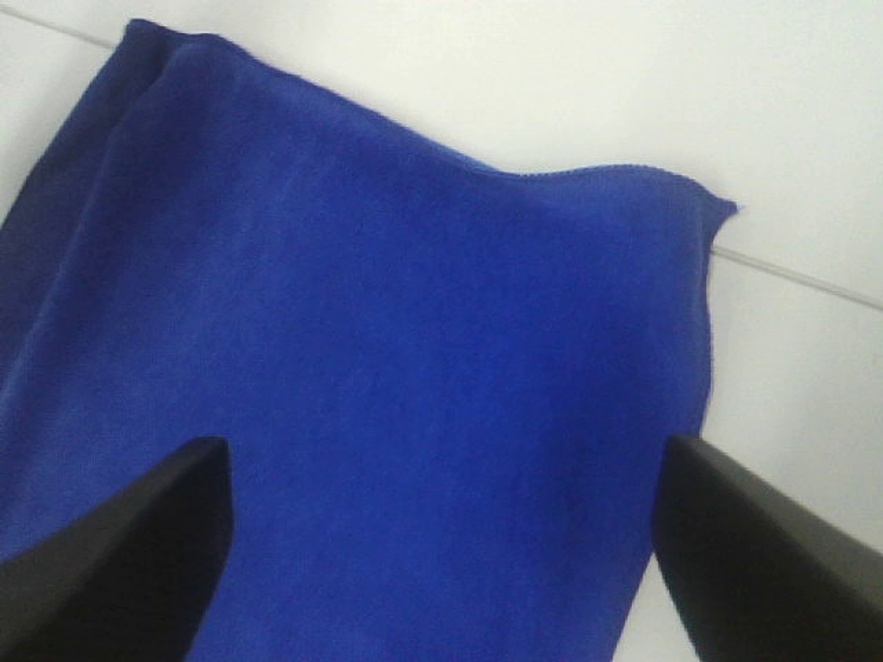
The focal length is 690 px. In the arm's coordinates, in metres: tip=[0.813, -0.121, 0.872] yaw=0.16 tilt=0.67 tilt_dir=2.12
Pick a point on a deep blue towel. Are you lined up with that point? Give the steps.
Deep blue towel: pixel (443, 352)
Where the gripper would land if lowered straight down: (545, 485)
Error right in the picture ≈ -0.038 m
Error up in the picture ≈ 0.051 m
Picture right, in the arm's axes = (cos(yaw), sin(yaw)) = (cos(0.16), sin(0.16)) = (0.987, 0.159)
Picture up, in the arm's axes = (-sin(yaw), cos(yaw)) = (-0.159, 0.987)
Move = error right · picture right + error up · picture up = -0.038 · (0.987, 0.159) + 0.051 · (-0.159, 0.987) = (-0.046, 0.044) m
Goal = tip + move = (0.813, -0.121) + (-0.046, 0.044) = (0.767, -0.077) m
Distance to move = √((-0.046)² + 0.044²) = 0.064 m
Lined up (within 0.02 m)? 0.064 ≥ 0.02, so no
